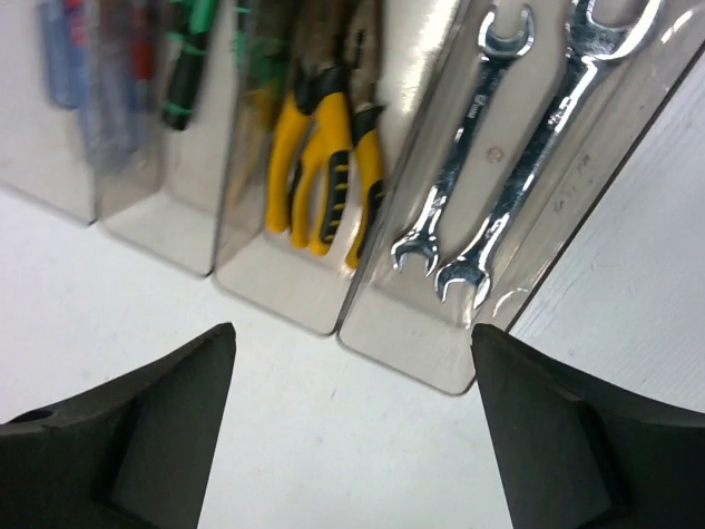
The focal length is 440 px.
The end bin @ x=430, y=354 is it farther from camera than the green-handled screwdriver @ x=191, y=54? Write 1 for yes and 0 for no. 1
Estimate depth: point x=528, y=418. 10.2 centimetres.
For the log: distance between the end bin @ x=430, y=354 and the green-handled screwdriver @ x=191, y=54? 23.6 centimetres.
